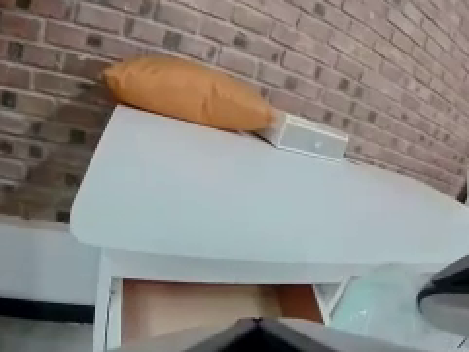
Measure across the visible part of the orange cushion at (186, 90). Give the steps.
Physical size ≈ 36.2 cm
Edges: (106, 70), (272, 112)
Apparent size = sqrt((272 - 106)^2 + (112 - 70)^2) = 171 px
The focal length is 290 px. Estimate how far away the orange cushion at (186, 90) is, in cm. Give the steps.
Depth = focal length * physical size / apparent size = 290 * 36.2 / 171 = 61.4 cm
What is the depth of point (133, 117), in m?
0.52
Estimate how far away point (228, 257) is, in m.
0.23
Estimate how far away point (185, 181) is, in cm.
32.7
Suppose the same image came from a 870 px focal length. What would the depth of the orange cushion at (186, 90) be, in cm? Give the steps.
Depth = focal length * physical size / apparent size = 870 * 36.2 / 171 = 184.2 cm
